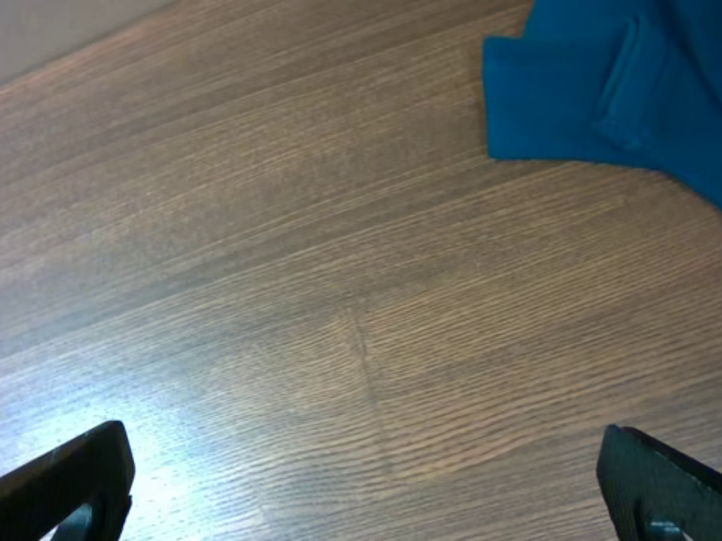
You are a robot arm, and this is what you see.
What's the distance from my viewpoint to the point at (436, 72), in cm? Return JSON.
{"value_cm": 31.4}
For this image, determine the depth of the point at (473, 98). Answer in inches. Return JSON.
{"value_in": 12.0}
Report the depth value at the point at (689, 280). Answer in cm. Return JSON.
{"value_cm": 24.7}
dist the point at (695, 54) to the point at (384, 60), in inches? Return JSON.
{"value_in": 7.2}
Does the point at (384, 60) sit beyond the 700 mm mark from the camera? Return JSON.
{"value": false}
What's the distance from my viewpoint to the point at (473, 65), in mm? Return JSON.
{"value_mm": 310}
